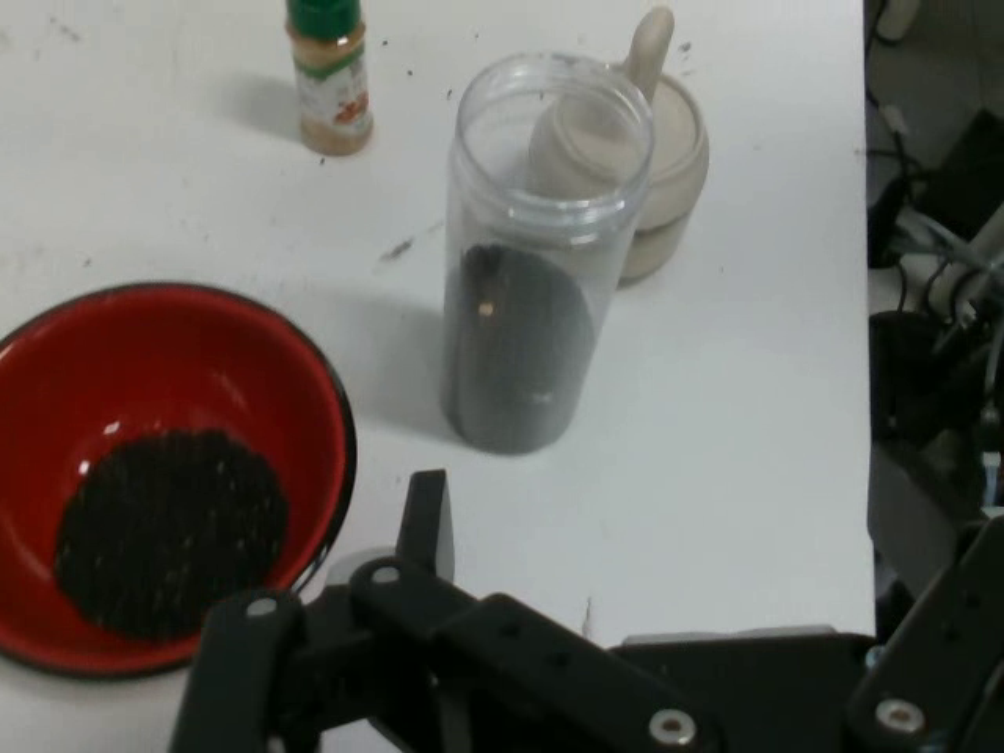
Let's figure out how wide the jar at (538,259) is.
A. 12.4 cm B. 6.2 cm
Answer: B.
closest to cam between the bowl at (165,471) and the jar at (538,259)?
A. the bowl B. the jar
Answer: B.
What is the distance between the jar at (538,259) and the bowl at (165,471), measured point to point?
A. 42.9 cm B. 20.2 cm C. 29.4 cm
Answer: B.
